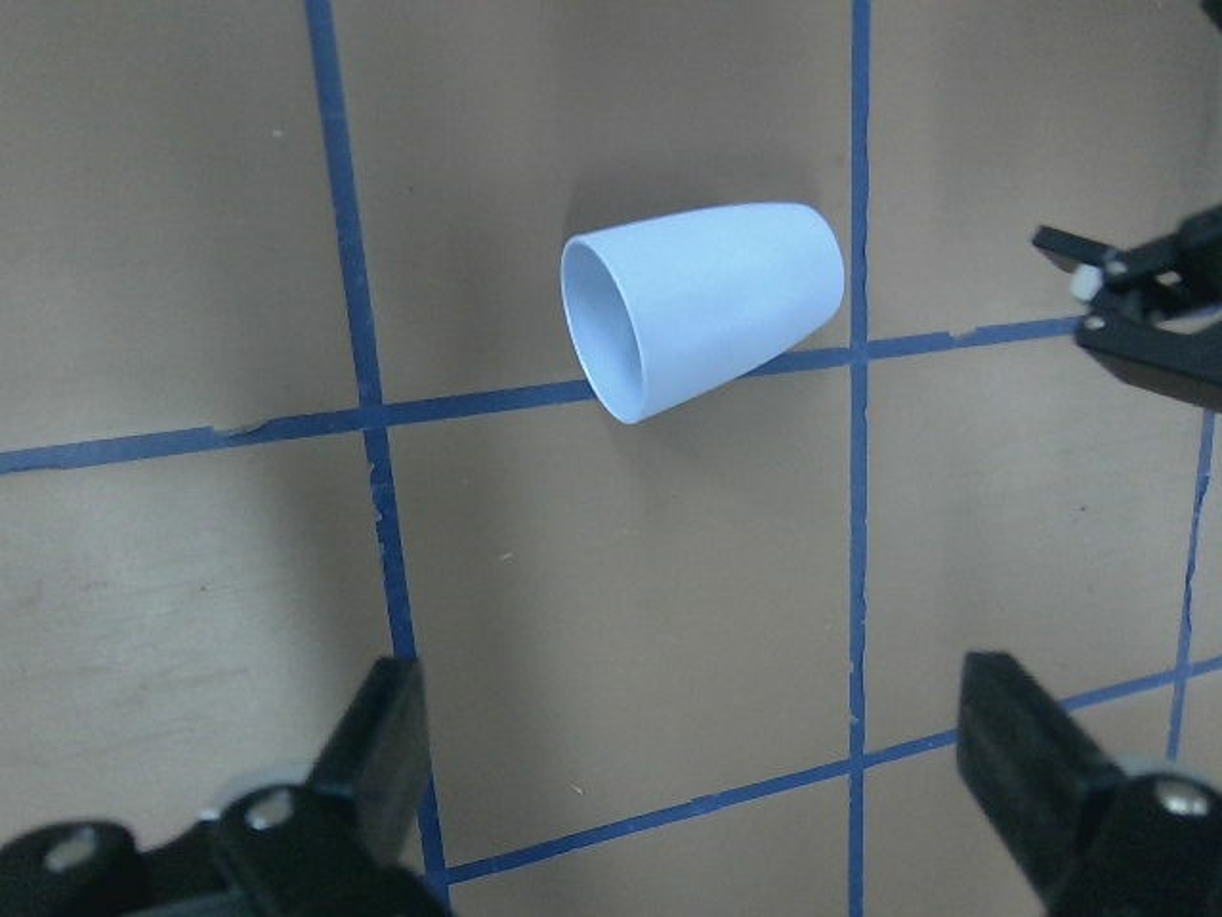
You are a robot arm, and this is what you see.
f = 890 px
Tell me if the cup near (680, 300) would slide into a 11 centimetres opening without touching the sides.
yes

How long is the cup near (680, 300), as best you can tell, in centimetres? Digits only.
11.9

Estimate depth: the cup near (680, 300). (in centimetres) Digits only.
34.1

